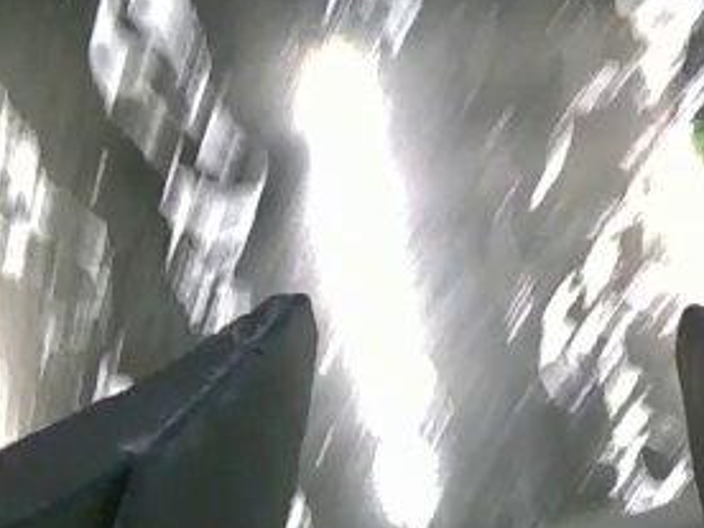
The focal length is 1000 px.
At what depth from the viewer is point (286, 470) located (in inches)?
5.51

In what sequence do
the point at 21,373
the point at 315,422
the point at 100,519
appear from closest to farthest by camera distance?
the point at 100,519 → the point at 21,373 → the point at 315,422

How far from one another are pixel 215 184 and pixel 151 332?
47 mm

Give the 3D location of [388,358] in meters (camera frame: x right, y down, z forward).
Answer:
(0.013, 0.030, 0.320)

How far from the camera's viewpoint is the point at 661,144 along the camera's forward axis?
325mm

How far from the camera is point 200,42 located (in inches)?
11.45

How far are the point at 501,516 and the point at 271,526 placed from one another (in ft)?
0.73

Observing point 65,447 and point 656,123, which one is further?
point 656,123

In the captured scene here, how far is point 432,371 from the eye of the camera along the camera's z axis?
32.4 cm

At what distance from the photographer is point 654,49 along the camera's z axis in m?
0.32

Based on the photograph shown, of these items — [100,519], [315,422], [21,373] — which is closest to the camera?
[100,519]

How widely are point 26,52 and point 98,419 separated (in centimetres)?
20.5

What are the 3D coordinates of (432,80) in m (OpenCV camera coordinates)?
(0.025, -0.057, 0.306)

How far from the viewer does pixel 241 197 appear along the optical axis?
30.1cm

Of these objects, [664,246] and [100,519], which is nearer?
[100,519]

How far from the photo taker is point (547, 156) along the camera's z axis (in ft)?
1.04

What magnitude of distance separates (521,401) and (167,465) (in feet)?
0.83

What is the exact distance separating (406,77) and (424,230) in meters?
0.05

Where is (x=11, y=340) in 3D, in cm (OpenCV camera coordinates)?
(-9.3, 2.1, 29.7)

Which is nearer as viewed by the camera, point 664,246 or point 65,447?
point 65,447

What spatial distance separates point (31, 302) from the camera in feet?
0.97

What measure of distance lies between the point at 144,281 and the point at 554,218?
0.13m

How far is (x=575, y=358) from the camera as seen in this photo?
1.095ft
